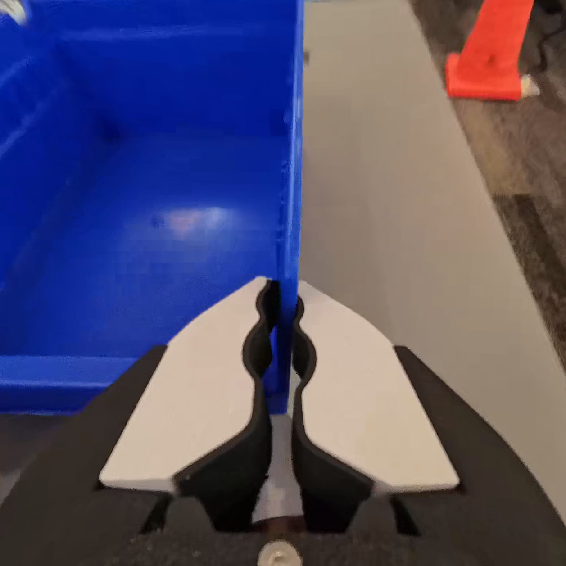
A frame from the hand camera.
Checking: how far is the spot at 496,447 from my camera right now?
Approximately 6.7cm.
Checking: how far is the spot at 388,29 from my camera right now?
Approximately 46.7cm.
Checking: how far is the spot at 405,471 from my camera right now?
Approximately 6.2cm.
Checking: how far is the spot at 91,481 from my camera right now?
Approximately 6.0cm.
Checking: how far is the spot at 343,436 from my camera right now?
Approximately 6.9cm.
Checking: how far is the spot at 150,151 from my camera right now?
Approximately 34.3cm.
